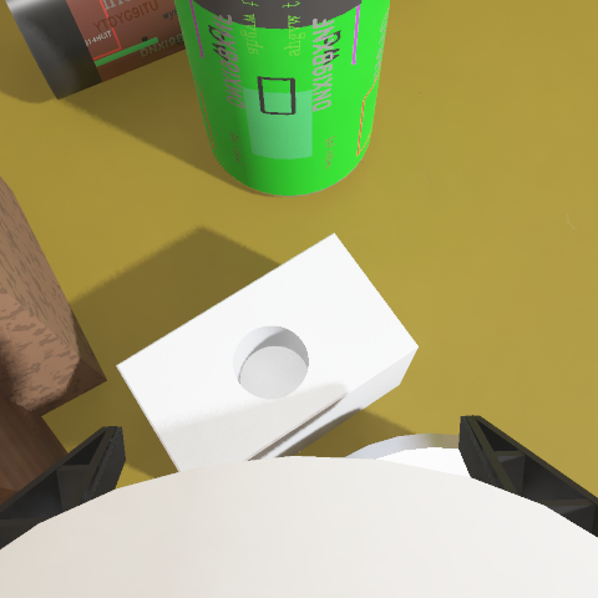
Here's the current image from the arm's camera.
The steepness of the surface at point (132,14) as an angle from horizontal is 61 degrees.
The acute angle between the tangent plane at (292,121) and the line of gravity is 0 degrees.
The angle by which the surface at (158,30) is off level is 81 degrees.
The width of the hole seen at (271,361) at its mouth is 0.7 inches.
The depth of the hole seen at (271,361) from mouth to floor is 0.7 inches.
